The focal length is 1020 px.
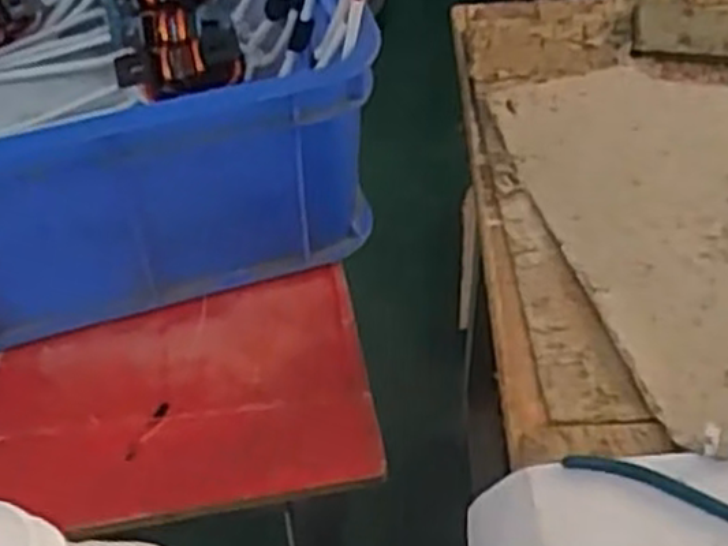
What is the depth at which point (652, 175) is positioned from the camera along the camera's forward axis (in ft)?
2.62

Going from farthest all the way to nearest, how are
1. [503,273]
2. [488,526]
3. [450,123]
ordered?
1. [450,123]
2. [503,273]
3. [488,526]

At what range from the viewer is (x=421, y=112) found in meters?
1.76

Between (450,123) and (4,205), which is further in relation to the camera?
(450,123)

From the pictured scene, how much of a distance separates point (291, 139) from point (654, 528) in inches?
13.21

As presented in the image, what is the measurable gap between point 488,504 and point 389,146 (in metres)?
1.23

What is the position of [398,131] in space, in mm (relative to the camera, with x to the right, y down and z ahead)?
(60, -250, 1777)

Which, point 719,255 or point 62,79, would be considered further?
point 62,79

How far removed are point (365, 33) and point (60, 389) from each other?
0.34 metres

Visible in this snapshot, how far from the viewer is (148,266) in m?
0.74

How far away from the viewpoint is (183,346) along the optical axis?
0.76 metres

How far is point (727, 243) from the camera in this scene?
2.491 feet

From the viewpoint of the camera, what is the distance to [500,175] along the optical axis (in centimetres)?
80.1

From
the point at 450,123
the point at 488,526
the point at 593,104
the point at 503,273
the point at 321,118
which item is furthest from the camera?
the point at 450,123

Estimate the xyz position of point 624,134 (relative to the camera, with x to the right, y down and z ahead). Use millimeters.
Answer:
(214, -114, 828)

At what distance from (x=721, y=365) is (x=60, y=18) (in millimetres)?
644

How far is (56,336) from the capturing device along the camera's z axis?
0.77m

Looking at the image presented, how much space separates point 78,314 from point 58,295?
0.03 meters

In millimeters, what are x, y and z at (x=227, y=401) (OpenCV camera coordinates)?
(-98, 91, 729)

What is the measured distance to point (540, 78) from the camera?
86.2 centimetres

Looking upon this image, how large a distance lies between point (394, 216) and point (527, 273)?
104.1cm

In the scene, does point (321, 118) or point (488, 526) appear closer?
point (488, 526)

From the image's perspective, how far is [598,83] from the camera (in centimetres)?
85.7
